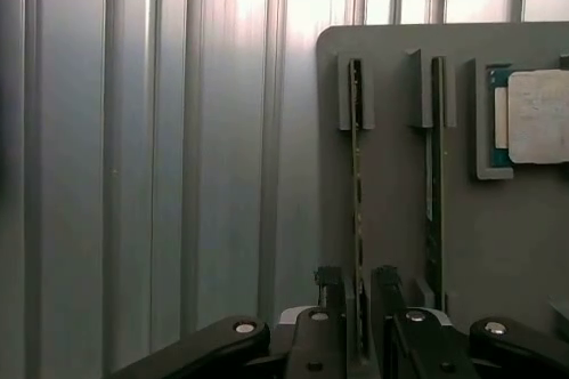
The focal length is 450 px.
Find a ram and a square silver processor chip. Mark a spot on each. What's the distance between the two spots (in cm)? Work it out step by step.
Ram: at (358, 186), depth ≈ 20.8 cm
Square silver processor chip: at (549, 117), depth ≈ 20.7 cm
Gap across the image ≈ 9.4 cm
Depth gap = 20.8 − 20.7 = 0.1 cm
Straight-line distance = √(gap across the image² + depth gap²) = √(9.4² + 0.1²) = 9.4 cm
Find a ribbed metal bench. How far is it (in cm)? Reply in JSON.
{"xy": [192, 143], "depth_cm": 22.6}
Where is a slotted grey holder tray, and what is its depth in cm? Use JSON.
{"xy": [500, 244], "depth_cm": 22.3}
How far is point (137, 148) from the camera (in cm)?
22.5
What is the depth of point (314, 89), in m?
0.224
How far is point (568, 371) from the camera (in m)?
0.082
